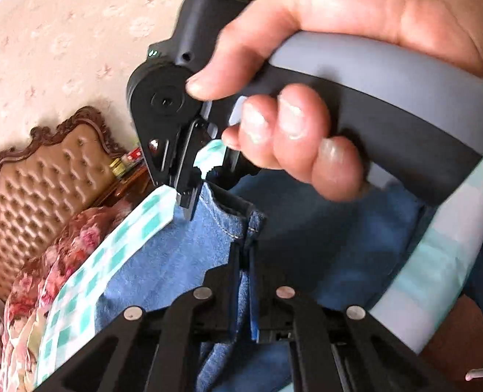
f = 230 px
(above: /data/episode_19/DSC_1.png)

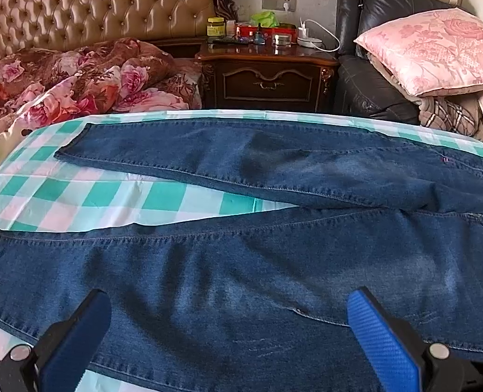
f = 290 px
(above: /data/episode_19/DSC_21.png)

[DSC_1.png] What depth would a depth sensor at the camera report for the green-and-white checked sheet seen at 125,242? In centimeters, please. It's about 46.7 cm away.
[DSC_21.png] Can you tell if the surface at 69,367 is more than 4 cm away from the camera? yes
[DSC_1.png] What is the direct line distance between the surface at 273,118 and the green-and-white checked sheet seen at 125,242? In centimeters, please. approx 49.9 cm
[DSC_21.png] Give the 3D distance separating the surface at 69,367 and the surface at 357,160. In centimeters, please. It's about 45.3 cm.
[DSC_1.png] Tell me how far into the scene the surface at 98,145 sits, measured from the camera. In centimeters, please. Its depth is about 120.8 cm.
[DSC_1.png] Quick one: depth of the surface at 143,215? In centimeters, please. Approximately 51.4 cm.
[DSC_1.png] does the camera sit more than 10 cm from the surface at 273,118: no
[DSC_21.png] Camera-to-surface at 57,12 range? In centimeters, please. About 113.6 cm.
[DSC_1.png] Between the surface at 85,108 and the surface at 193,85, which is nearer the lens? The surface at 193,85.
